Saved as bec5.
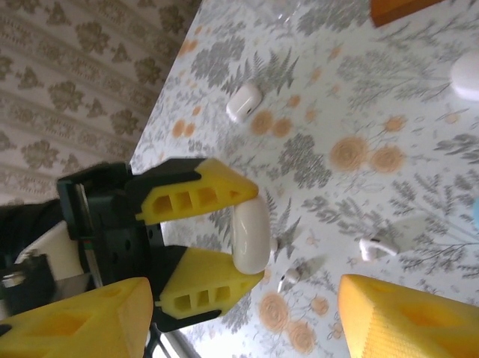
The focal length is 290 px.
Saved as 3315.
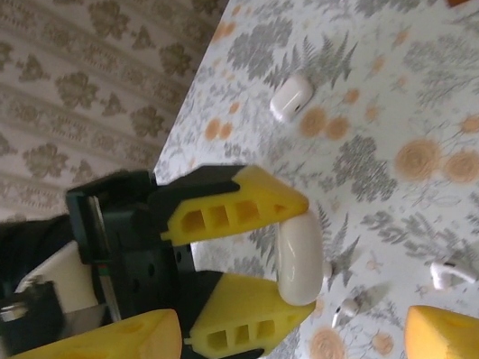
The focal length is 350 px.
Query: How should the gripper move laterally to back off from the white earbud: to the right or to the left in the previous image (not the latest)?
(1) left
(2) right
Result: (1)
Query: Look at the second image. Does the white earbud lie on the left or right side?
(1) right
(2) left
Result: (1)
